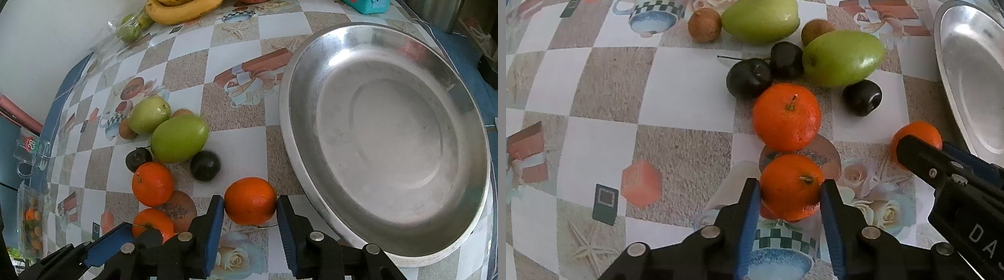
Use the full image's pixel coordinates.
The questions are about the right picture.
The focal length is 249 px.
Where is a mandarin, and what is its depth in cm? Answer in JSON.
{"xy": [790, 185], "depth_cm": 12.1}
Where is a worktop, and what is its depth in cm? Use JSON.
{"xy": [685, 114], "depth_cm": 15.3}
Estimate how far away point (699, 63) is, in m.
0.167
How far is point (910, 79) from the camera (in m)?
0.195
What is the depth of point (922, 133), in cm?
14.3
